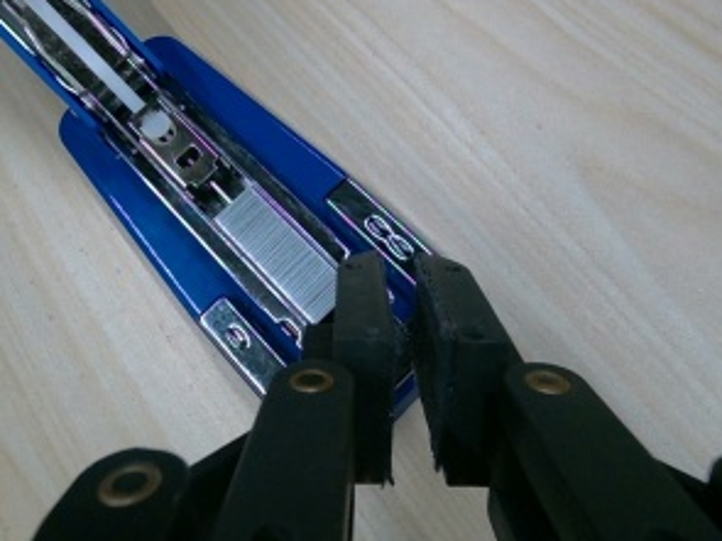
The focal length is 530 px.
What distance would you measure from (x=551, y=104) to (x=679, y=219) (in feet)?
0.153

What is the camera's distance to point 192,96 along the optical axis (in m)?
0.153

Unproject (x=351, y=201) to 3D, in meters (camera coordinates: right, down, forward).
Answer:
(-0.003, -0.017, 0.132)

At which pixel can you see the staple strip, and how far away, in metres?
(277, 250), 0.129 metres

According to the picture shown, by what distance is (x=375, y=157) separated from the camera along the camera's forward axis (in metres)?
0.156

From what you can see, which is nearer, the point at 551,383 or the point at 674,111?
the point at 551,383

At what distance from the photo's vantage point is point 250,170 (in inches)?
5.51

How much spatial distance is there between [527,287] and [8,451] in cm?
14.9

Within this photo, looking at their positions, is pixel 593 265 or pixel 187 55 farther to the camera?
pixel 187 55

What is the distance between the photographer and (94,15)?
0.456 ft

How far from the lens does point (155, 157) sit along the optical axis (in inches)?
5.47

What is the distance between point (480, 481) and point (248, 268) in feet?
0.257

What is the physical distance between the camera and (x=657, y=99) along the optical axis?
5.90 inches

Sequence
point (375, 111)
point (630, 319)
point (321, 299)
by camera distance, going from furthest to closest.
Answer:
point (375, 111) > point (630, 319) > point (321, 299)

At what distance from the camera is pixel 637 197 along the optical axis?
0.143 meters

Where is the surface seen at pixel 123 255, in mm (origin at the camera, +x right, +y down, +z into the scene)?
(-71, -4, 158)

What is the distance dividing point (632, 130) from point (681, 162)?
0.015 metres

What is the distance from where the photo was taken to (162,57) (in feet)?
0.527
